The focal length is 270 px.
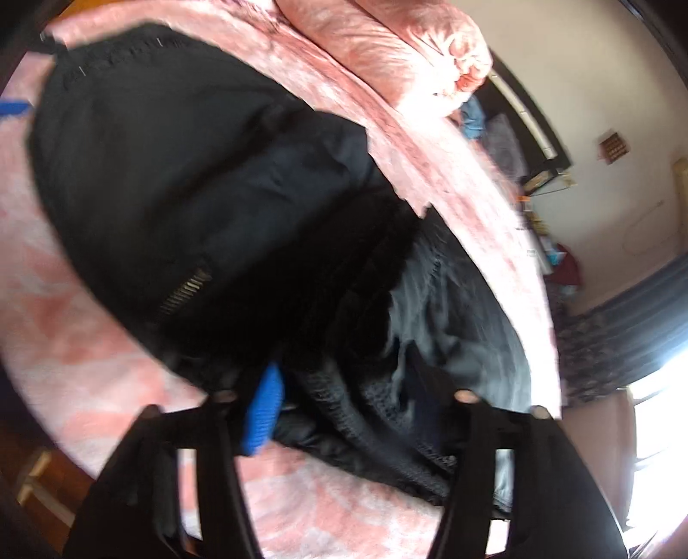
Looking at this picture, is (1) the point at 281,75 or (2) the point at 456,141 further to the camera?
(2) the point at 456,141

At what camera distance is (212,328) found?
0.368 ft

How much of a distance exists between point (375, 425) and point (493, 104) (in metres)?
1.922

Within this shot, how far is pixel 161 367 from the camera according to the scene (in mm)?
104

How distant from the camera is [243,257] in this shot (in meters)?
0.131

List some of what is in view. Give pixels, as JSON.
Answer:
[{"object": "floor", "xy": [42, 478]}, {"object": "pants", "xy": [194, 181]}]

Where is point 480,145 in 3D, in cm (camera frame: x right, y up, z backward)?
(75.6, 77.0, -119.8)

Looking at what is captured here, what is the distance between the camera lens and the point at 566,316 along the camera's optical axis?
6.477 feet

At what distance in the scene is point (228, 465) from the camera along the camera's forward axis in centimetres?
4.4

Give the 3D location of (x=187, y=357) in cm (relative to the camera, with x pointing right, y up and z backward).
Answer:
(-7.3, -3.5, -10.2)

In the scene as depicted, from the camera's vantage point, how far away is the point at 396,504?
0.455 ft

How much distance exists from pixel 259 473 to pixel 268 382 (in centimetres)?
8.2

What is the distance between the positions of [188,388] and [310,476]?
0.288ft

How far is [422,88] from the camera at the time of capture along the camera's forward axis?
1.657 ft

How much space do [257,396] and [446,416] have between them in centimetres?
5.7

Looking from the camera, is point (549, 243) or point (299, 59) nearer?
point (299, 59)

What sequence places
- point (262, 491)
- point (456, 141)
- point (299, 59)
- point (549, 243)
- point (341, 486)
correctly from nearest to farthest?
point (262, 491)
point (341, 486)
point (299, 59)
point (456, 141)
point (549, 243)

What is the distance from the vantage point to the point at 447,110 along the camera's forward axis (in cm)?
78.4
